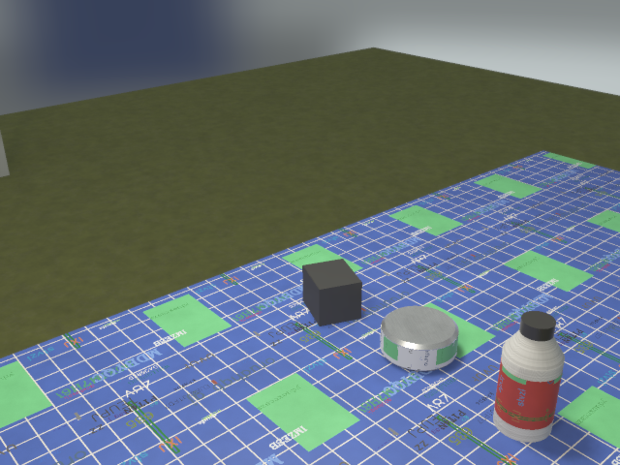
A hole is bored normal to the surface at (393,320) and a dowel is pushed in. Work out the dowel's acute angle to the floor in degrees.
90°
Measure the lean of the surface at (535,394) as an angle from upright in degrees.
0°
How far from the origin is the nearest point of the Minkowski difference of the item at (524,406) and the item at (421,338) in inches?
3.0 in
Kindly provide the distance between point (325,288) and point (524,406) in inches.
10.4 in
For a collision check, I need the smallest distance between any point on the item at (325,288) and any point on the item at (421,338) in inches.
1.8 in
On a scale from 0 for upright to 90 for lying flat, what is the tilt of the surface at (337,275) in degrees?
90°
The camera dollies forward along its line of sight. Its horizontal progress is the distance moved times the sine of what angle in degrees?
64°
